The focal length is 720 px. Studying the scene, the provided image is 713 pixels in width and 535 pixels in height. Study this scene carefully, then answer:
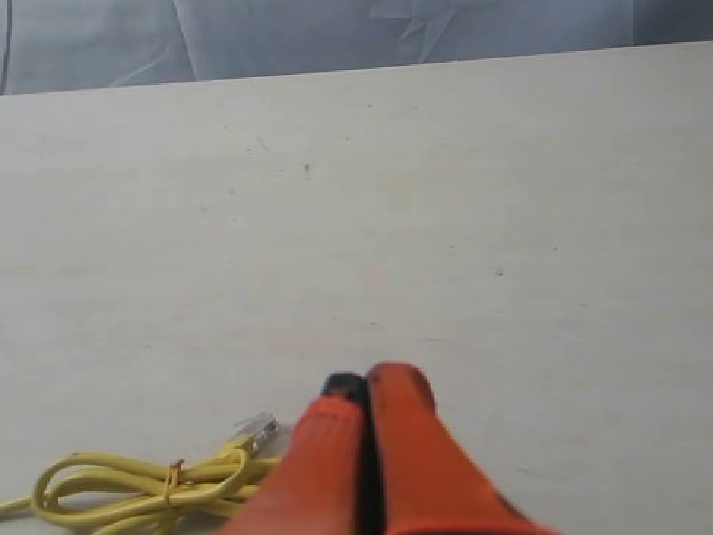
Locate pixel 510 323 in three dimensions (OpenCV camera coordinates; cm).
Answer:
(8.0, 2.9, 37.7)

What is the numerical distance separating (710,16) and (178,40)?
0.555m

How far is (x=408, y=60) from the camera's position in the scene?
77.7cm

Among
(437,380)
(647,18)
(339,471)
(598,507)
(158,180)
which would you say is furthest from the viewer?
(647,18)

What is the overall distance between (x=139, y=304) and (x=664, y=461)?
0.285 m

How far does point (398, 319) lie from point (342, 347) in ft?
0.115

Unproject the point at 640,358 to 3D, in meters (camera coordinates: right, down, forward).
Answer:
(0.136, 0.044, 0.349)

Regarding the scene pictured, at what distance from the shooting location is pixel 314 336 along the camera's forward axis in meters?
0.384

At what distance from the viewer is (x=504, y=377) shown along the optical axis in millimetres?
349

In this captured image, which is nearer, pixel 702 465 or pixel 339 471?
pixel 339 471

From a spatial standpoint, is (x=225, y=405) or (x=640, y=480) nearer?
(x=640, y=480)

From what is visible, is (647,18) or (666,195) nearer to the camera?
(666,195)

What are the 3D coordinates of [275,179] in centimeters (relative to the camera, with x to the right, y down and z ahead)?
(-5.9, -6.4, 52.1)

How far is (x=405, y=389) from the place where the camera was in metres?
0.108

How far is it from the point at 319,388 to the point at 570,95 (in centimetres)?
35.3

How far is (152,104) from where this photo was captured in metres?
0.645

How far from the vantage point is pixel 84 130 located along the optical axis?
61.5cm

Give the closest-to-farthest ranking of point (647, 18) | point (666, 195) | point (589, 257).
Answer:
point (589, 257), point (666, 195), point (647, 18)

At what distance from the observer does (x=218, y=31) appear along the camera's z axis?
2.534 feet

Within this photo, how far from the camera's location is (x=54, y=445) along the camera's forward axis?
1.129 ft

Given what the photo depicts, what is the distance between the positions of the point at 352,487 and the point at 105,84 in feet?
2.717

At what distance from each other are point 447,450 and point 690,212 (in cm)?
39.9

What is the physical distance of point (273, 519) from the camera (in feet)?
0.252
